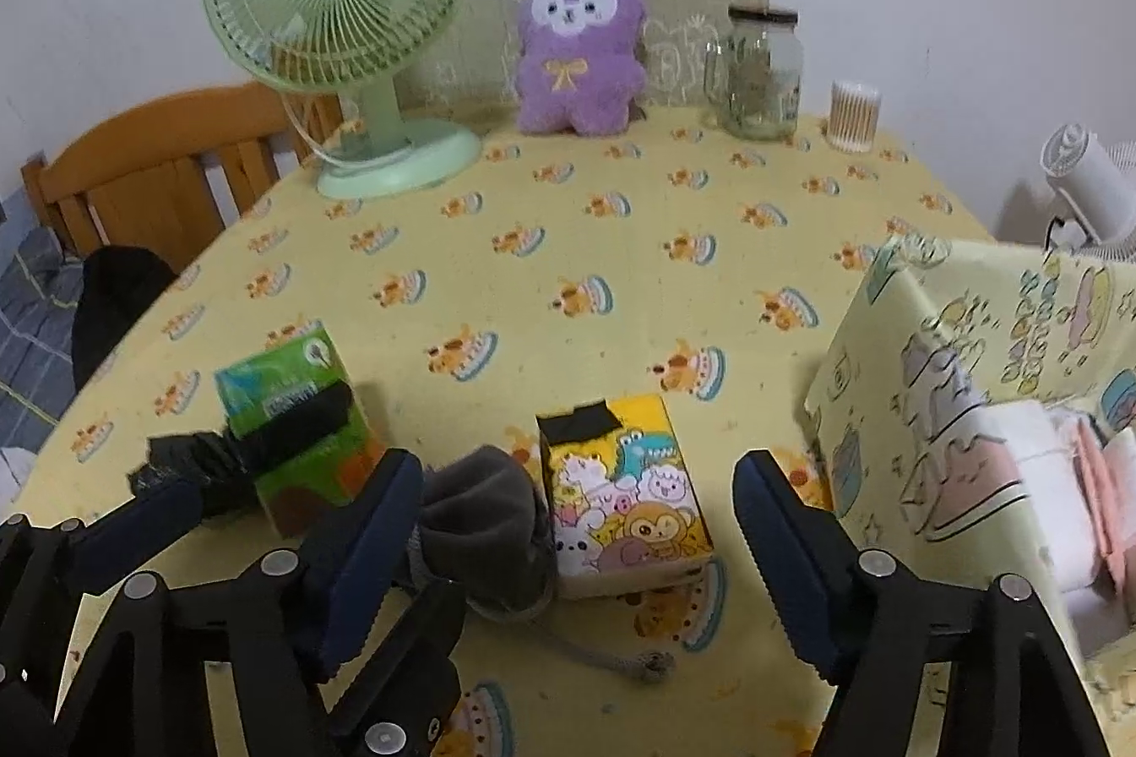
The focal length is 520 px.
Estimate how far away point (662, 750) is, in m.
0.119
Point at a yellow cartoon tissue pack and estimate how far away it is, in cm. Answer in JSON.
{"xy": [630, 528], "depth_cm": 16.0}
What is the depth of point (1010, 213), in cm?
59.8
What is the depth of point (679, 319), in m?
0.279
